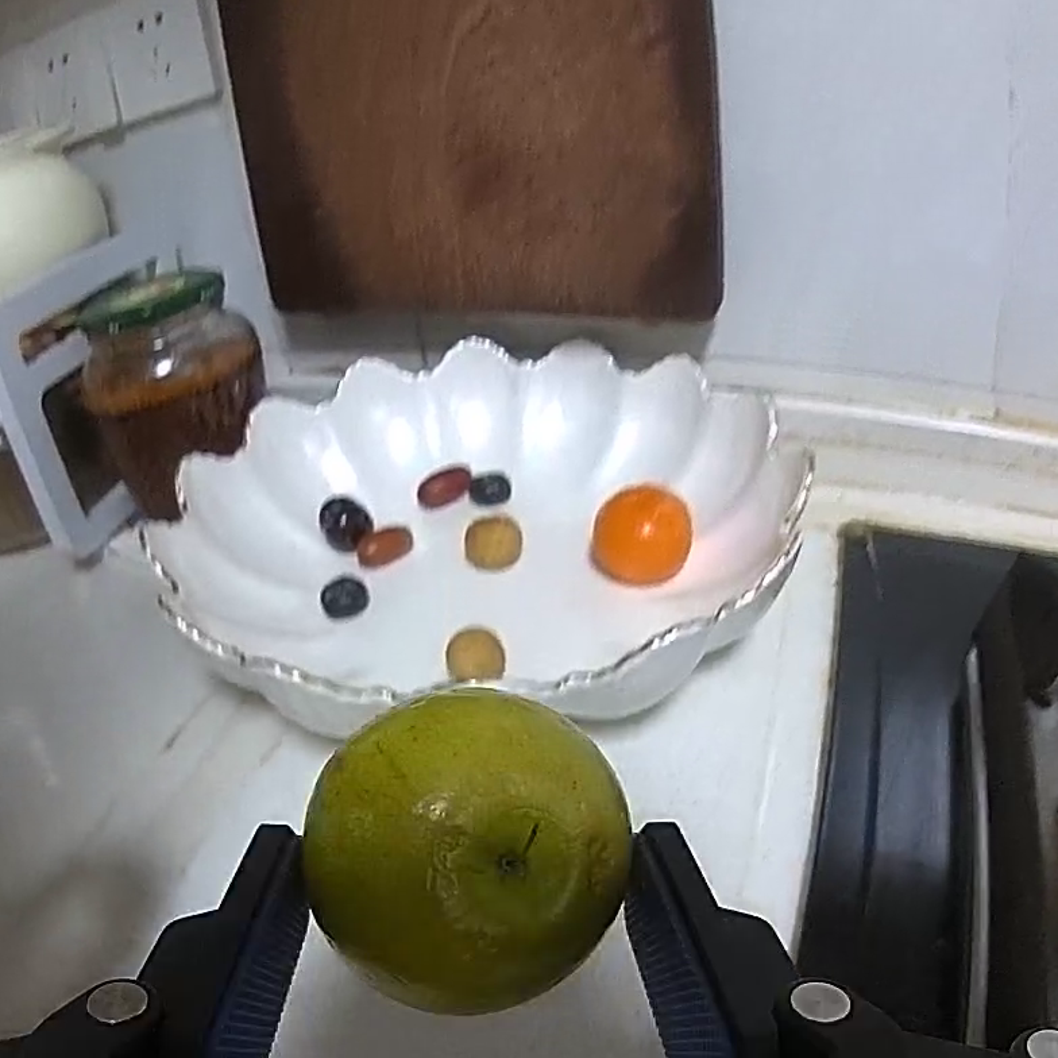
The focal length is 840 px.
The physical width of the green apple comes out to 4.6 cm.
The bowl is at a depth of 43.4 cm.
The camera depth at the green apple is 10.2 cm.
